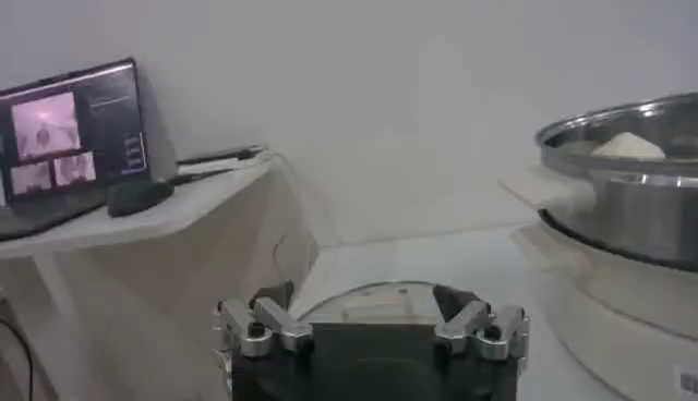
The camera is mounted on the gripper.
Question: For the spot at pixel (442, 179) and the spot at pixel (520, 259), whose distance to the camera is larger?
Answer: The spot at pixel (442, 179)

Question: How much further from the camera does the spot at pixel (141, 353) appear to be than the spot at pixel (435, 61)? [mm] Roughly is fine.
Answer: Around 337 millimetres

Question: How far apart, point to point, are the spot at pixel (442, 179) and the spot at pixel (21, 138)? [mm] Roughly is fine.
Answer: Around 886 millimetres

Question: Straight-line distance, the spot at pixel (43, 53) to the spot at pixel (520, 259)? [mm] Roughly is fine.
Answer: Around 1023 millimetres

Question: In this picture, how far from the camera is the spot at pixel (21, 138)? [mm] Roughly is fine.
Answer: Around 764 millimetres

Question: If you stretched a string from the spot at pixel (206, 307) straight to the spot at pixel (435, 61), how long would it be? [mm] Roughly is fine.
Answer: Around 756 millimetres

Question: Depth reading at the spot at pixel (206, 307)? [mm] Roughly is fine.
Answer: Around 881 millimetres

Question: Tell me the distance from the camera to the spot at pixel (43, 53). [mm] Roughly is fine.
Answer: Around 761 millimetres

